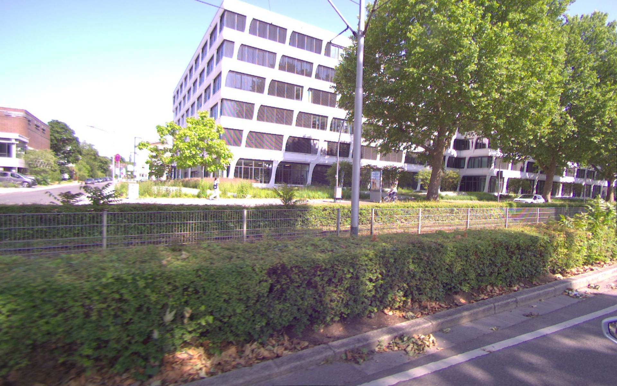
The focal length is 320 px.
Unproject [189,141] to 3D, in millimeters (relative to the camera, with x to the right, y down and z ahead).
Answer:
(-11074, -4752, 28787)

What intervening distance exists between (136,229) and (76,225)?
131 centimetres

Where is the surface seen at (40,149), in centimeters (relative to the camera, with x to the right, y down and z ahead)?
(-4145, -682, 4850)

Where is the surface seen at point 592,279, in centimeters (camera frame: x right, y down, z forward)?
(554, 158, 622)

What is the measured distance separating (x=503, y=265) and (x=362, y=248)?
9.41ft

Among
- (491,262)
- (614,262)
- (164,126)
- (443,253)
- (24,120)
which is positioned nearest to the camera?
(443,253)

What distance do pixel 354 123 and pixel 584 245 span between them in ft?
18.9

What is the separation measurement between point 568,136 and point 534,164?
1565 centimetres

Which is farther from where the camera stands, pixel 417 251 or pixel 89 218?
pixel 89 218

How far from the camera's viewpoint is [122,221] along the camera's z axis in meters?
8.40

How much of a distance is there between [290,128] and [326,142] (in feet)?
20.3

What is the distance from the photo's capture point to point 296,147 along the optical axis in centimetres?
4527

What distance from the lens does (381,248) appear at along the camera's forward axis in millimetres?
3688

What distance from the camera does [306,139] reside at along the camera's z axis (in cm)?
4622

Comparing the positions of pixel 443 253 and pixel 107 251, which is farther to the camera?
pixel 107 251

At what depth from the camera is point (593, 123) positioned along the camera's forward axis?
36.4 meters

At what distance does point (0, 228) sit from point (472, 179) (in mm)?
66537

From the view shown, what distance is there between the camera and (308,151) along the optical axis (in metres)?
46.3

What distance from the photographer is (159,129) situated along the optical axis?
3234cm

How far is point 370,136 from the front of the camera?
115ft

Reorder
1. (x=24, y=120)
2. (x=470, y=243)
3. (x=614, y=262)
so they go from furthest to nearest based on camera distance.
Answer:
1. (x=24, y=120)
2. (x=614, y=262)
3. (x=470, y=243)

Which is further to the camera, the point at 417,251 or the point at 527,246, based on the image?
the point at 527,246

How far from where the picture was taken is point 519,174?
65.1m
